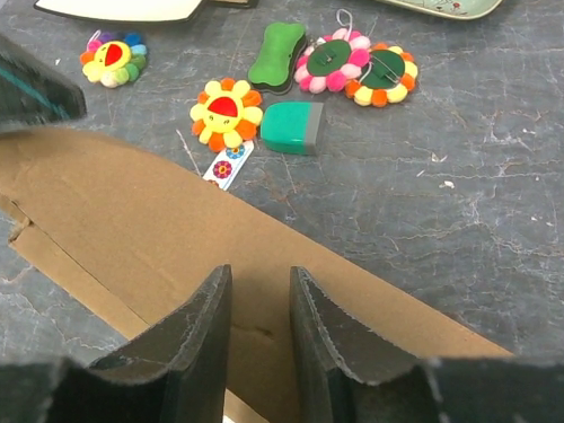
What's the z-distance of pixel (343, 117) from the camera? (in centimetres) No need to be exact. Answer in a sentence. -> It's 39 centimetres away.
Estimate how far from the lens pixel (399, 12) is. (in centimetres) No need to be exact. Tell me briefly. -> 42 centimetres, roughly.
Is pixel (33, 153) nearer the camera than pixel (554, 245) is? Write 1 for yes and 0 for no. -> 1
Which lies at a shorter distance from the camera: pixel (323, 159) or pixel (195, 188)? Tell me briefly. -> Pixel (195, 188).
What is the Euclidean distance between pixel (399, 12) and pixel (323, 159)? (in centimetres) No need to be exact. Answer in a sentence. -> The distance is about 17 centimetres.
